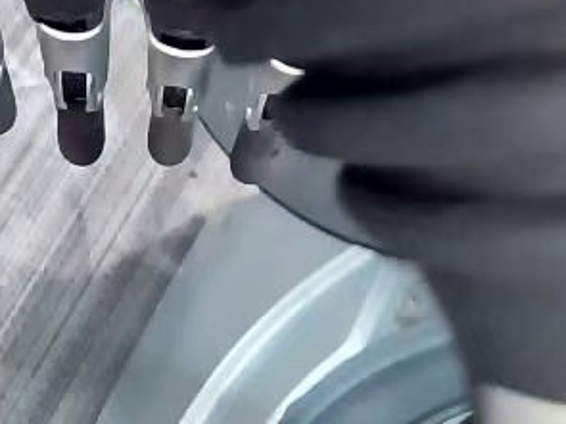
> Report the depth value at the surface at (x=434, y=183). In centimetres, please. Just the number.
7.3
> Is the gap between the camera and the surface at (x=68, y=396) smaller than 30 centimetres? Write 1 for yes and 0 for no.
0
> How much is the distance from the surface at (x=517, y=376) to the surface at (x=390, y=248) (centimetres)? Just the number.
3.4
